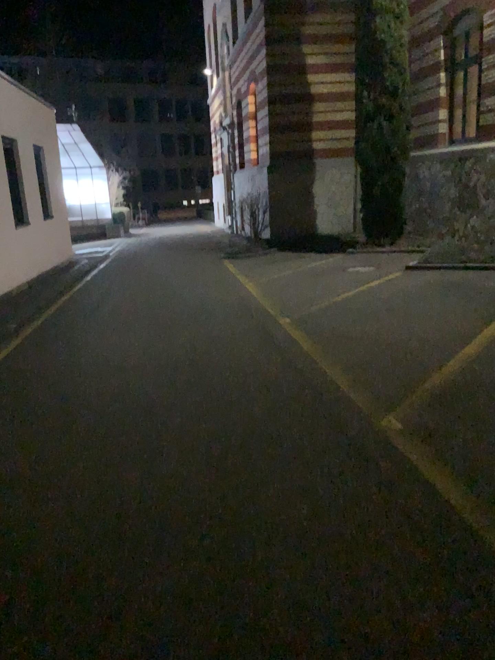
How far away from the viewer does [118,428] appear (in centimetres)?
394

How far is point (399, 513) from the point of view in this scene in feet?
8.57

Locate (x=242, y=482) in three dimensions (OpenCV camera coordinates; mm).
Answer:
(-22, 884, 3041)

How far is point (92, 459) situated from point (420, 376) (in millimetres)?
2604

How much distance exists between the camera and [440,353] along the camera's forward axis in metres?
4.90

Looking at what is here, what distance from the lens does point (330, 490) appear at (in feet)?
9.45

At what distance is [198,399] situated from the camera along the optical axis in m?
4.38

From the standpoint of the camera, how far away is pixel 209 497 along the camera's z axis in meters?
2.91

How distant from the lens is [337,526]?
2562 mm

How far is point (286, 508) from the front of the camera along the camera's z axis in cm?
275

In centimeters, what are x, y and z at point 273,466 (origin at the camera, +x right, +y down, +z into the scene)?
(16, 84, 318)

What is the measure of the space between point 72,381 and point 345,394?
244 centimetres

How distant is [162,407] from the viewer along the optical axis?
4.27 m

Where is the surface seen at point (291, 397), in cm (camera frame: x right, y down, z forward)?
(35, 58, 428)
